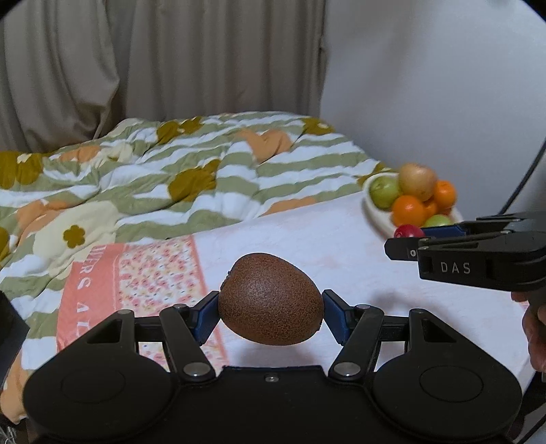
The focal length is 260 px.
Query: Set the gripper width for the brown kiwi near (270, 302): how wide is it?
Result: around 6.0 centimeters
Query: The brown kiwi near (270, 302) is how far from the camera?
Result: around 13.0 centimeters
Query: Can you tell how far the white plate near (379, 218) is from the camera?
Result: around 35.2 centimeters
